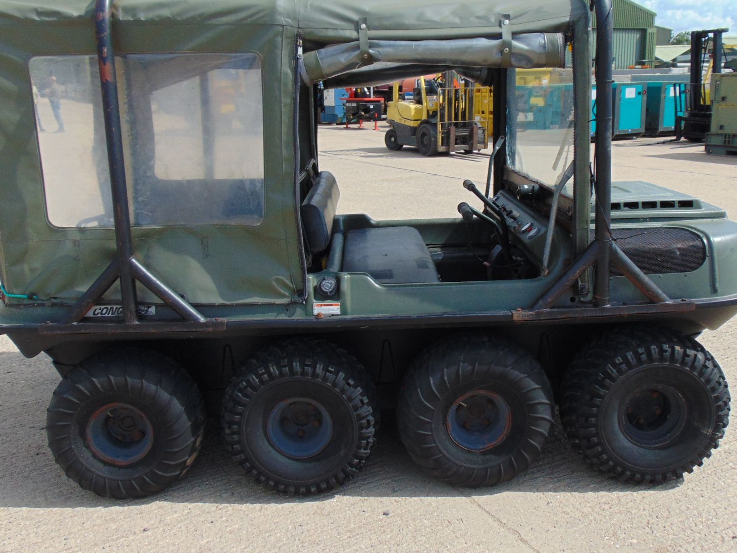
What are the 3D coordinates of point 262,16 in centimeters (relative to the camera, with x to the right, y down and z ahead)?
(-41, -101, 278)

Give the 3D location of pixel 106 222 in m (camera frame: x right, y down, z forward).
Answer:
(-1.10, -0.23, 3.01)

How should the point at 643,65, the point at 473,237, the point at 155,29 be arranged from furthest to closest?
1. the point at 643,65
2. the point at 473,237
3. the point at 155,29

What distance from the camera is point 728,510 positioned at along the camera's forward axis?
3108 millimetres

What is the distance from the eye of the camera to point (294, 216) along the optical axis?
2979 millimetres

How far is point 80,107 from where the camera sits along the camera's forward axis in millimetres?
2889

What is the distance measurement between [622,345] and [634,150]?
15688 millimetres

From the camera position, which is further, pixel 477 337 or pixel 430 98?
pixel 430 98

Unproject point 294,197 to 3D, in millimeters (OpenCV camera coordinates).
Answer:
(-305, -328, 2953)

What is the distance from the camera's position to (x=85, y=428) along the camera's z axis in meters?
3.19

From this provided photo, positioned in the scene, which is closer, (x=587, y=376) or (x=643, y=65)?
(x=587, y=376)

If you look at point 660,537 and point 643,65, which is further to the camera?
point 643,65

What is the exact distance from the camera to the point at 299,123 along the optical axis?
3.59 meters

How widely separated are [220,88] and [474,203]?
27.0ft

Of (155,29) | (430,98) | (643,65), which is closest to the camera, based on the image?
(155,29)

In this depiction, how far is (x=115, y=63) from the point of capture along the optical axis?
279 cm

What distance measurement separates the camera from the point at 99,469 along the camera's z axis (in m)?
3.22

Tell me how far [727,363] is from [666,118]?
17.2 meters

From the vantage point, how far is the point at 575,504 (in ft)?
10.4

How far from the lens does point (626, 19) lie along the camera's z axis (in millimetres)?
39088

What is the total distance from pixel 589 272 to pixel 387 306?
0.88 metres

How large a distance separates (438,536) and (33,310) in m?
1.97

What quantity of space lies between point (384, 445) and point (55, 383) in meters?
2.27
